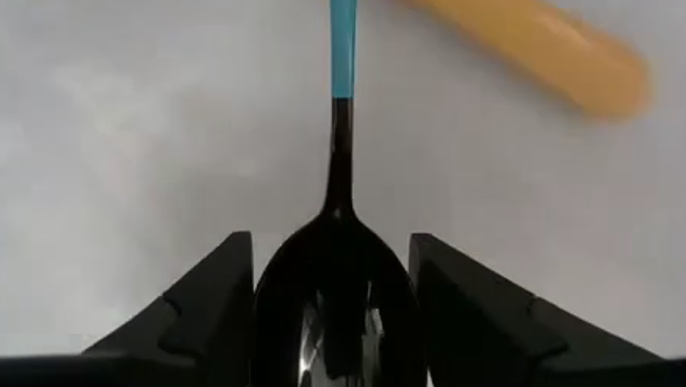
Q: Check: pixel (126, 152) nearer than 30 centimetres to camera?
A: Yes.
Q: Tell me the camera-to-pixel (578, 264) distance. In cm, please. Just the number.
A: 15
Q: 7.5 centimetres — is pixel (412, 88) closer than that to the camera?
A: No.
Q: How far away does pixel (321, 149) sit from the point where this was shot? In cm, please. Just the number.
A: 15
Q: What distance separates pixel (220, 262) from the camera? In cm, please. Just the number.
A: 8
